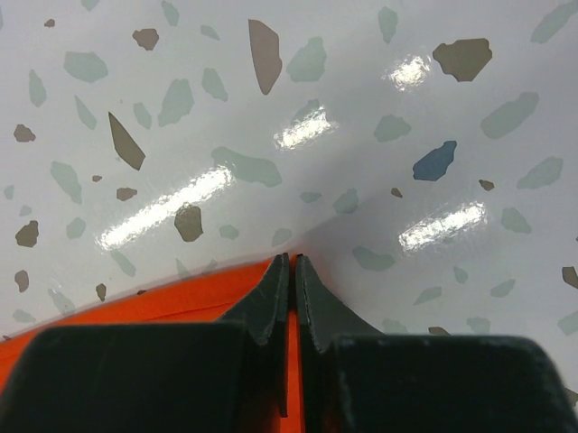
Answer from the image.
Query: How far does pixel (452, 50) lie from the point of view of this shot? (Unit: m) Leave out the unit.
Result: 0.128
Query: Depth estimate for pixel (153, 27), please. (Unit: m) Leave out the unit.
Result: 0.142
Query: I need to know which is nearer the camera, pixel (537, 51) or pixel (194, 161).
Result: pixel (537, 51)
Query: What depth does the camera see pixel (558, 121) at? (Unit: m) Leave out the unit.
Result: 0.129
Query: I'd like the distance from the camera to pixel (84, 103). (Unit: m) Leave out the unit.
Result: 0.156
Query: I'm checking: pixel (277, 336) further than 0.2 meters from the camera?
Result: Nope.
